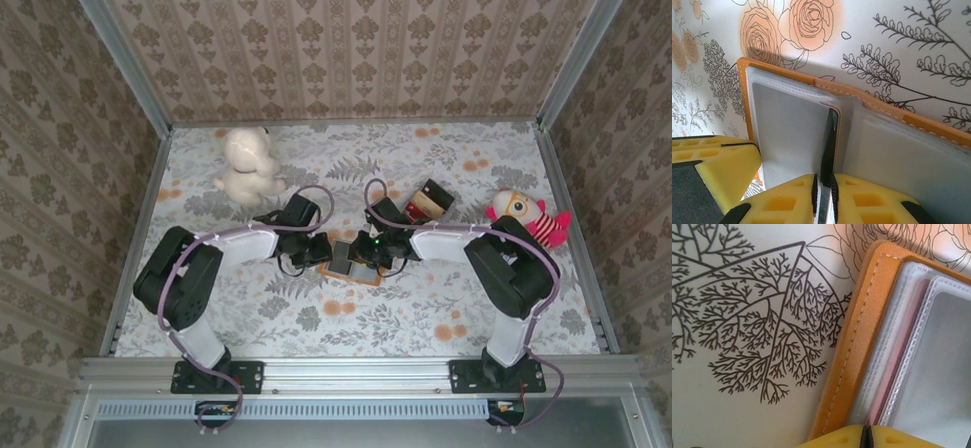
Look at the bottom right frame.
[INFO] the reddish credit card at (x=896, y=351) depth (cm): 8.9
[INFO] side offset the reddish credit card at (x=896, y=351) (cm; use signs: + is right): +0.9
[INFO] Aim at the reddish credit card at (x=896, y=351) image vertical direction: up
